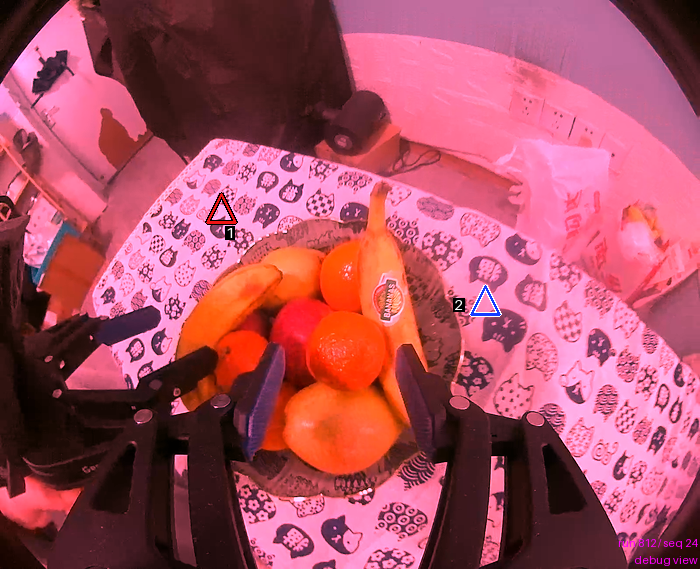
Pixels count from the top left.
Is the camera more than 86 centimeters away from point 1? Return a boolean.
False
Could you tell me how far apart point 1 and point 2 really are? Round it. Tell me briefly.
approx 37 centimeters
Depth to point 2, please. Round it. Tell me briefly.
Estimated at 21 centimeters.
